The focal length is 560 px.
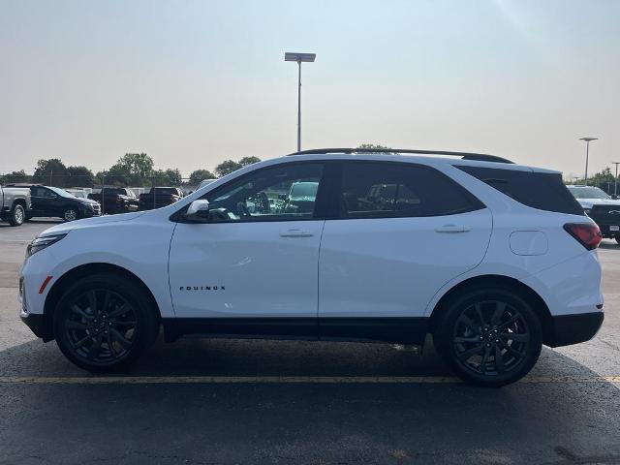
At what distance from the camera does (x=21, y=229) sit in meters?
19.8

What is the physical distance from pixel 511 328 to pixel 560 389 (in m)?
0.65

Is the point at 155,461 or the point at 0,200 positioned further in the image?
the point at 0,200

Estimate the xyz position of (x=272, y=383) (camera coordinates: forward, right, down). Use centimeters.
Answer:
(455, -31, 124)

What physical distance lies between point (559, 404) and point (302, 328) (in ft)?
6.70

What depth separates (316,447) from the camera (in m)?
3.47

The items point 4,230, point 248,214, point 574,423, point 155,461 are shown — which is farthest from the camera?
point 4,230

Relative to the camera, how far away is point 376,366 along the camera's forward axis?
198 inches

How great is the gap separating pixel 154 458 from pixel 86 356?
1621mm

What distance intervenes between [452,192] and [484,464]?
2136mm

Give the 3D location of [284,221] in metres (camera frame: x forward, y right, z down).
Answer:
(4.48, -0.21, -0.09)

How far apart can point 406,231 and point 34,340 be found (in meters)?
3.88

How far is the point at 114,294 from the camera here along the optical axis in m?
4.52

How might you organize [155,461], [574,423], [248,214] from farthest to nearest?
[248,214] > [574,423] > [155,461]

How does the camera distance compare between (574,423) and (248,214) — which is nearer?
(574,423)

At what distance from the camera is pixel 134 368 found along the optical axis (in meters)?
4.87

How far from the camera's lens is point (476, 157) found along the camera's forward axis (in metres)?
4.91

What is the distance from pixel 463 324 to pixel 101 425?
9.13 feet

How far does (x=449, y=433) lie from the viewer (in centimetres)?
370

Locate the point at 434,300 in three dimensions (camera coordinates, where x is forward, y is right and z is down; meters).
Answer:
(4.42, 0.99, 0.54)

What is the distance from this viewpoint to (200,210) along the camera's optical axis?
4.42m

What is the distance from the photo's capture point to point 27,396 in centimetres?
418
